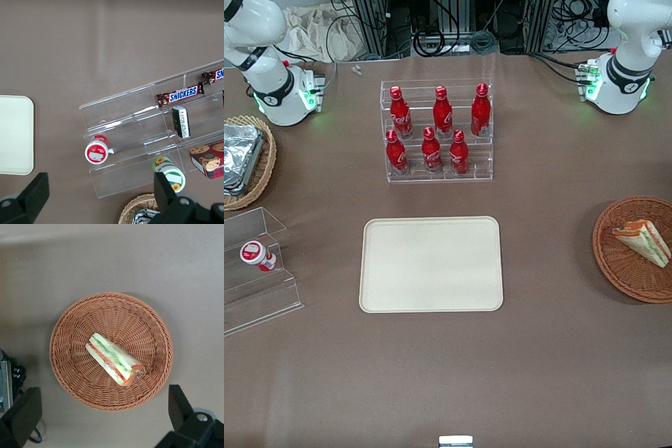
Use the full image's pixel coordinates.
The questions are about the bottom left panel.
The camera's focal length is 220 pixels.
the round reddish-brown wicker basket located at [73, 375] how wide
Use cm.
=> 29.1 cm
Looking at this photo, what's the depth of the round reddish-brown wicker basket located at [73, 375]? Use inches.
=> 21.9 in
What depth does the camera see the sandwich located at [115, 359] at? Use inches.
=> 18.7 in
